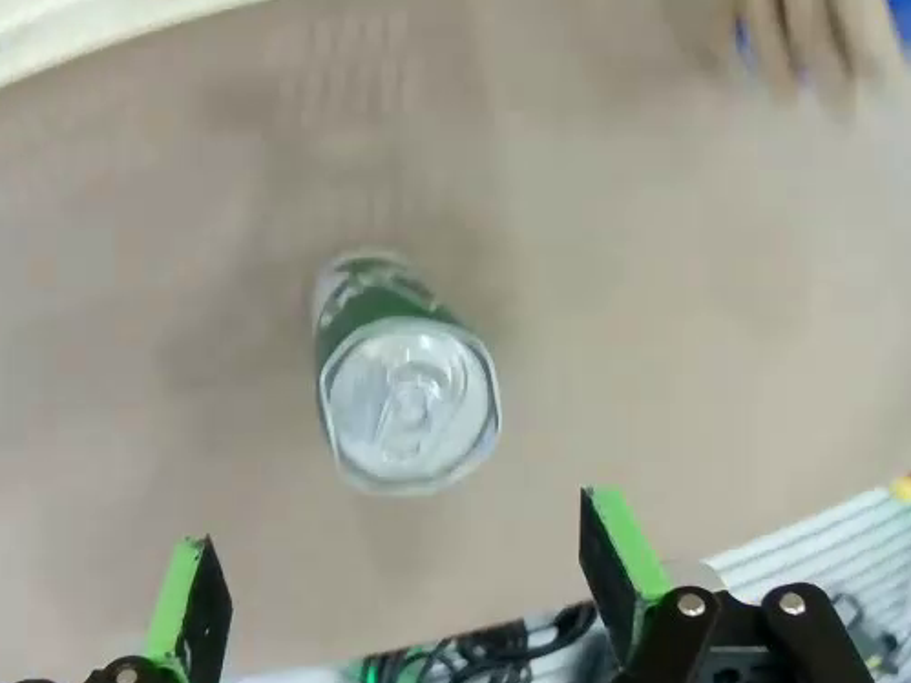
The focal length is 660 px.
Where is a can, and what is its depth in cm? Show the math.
Position in the image: (408, 389)
Edges: (317, 382), (491, 360)
Apparent size = √((491 − 317)² + (382 − 360)²) = 175 px
Actual size ≈ 4.8 cm
Distance = focal length × actual size ÷ apparent size = 660 × 4.8 ÷ 175 = 18.1 cm
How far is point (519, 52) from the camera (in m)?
0.281
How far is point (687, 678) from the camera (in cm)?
8.1
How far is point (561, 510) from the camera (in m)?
0.354
